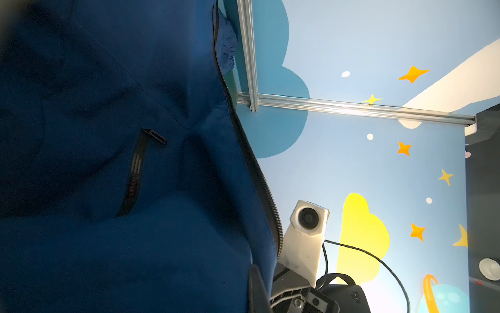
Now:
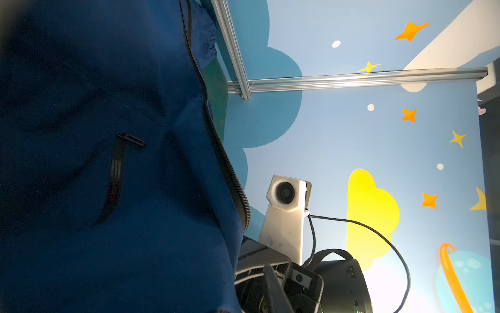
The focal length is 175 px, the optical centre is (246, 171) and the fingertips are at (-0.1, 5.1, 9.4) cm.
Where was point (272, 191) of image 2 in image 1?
[296, 215]
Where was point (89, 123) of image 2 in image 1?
[121, 115]
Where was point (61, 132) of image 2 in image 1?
[94, 120]
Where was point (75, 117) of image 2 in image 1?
[109, 107]
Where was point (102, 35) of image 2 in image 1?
[151, 34]
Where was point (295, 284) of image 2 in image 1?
[311, 308]
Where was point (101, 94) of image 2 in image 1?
[136, 89]
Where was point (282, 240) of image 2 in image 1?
[298, 261]
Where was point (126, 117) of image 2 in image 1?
[152, 113]
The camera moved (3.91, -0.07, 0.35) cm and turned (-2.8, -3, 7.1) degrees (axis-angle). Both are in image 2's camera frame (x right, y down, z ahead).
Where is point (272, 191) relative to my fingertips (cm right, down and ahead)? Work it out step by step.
Match in image 1: (296, 215)
Lens distortion: small
Without the rotation = (296, 215) rotated by (2.8, 3, -7.1) degrees = (310, 200)
Disparity in x = 310 - 272 = 38 px
Pixels from centre = 310 - 246 = 64 px
Depth = (focal length * move right - pixels from centre * move ahead) / disparity = (175 * 3.91 - 64 * 0.35) / 38 = (684.25 - 22.4) / 38 = 661.85 / 38 = 17.4 cm
Right of the camera = (x - centre x) * depth / focal length = (272 - 246) * 17.4 / 175 = 2.6 cm
Down from the camera = (y - centre y) * depth / focal length = (191 - 171) * 17.4 / 175 = 2.0 cm
From the fingertips = (right, down, depth) - fingertips = (2.6, 2.0, 17.4) - (-0.1, 5.1, 9.4) = (2.7, -3.1, 8.0) cm
Would the fingertips close on that exact spot? no
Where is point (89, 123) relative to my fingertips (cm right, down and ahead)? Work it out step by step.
Match in image 1: (121, 115)
Lens distortion: small
Without the rotation = (121, 115) rotated by (2.8, 3, -7.1) degrees = (126, 123)
Disparity in x = 126 - 89 = 37 px
Pixels from centre = 126 - 246 = -120 px
Depth = (focal length * move right - pixels from centre * move ahead) / disparity = (175 * 3.91 - (-120) * 0.35) / 37 = (684.25 - (-42)) / 37 = 726.25 / 37 = 19.6 cm
Right of the camera ≈ -17.6 cm
Down from the camera ≈ -5.1 cm
From the fingertips = (right, down, depth) - fingertips = (-17.6, -5.1, 19.6) - (-0.1, 5.1, 9.4) = (-17.5, -10.2, 10.2) cm
Would the fingertips close on that exact spot? no
